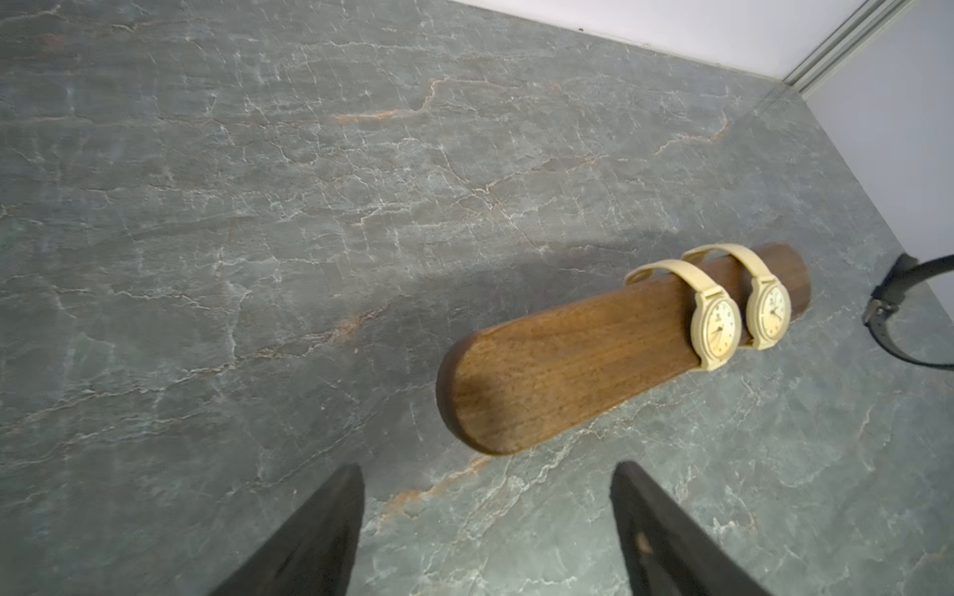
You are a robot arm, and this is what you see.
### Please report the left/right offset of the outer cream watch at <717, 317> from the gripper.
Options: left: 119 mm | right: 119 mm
right: 119 mm

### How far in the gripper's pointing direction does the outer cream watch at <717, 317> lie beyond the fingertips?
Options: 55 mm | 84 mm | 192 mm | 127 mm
84 mm

